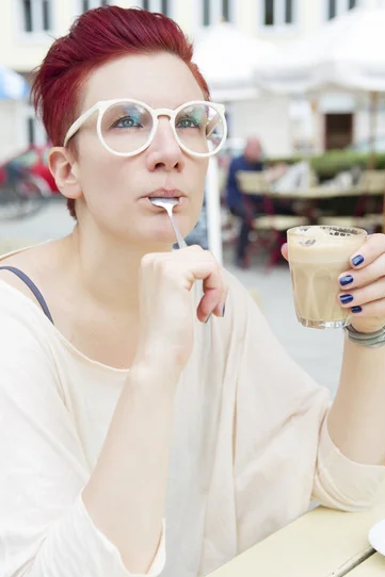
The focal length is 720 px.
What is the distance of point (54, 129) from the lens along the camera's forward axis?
1373 mm

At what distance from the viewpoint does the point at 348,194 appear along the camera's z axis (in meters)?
9.23

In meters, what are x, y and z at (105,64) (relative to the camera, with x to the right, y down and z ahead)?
(-0.15, -0.40, 1.26)

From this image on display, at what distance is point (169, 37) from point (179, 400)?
2.41ft

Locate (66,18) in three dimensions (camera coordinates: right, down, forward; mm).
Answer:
(-4318, -9278, 24632)

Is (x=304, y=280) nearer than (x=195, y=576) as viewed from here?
Yes

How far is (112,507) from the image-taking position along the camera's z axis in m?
0.97

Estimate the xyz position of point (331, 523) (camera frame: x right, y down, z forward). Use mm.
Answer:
(265, 450, 1370)

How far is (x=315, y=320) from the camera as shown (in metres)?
1.33

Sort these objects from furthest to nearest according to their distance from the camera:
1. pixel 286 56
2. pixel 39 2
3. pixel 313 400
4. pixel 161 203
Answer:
pixel 39 2 → pixel 286 56 → pixel 313 400 → pixel 161 203

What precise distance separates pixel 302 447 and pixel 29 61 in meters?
25.4

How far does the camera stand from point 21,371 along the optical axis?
118cm

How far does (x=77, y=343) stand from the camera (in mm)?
1367

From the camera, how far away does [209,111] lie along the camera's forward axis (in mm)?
1324

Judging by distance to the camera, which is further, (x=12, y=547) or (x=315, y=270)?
(x=315, y=270)

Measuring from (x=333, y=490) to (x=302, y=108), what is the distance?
964 inches

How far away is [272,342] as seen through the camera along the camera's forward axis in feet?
5.36

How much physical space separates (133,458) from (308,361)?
444 cm

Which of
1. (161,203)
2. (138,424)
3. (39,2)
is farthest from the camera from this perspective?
(39,2)

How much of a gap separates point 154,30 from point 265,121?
966 inches

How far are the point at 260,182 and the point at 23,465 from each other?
26.3 ft

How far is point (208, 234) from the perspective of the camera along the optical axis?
4.51m

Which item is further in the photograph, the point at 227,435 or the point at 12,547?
the point at 227,435
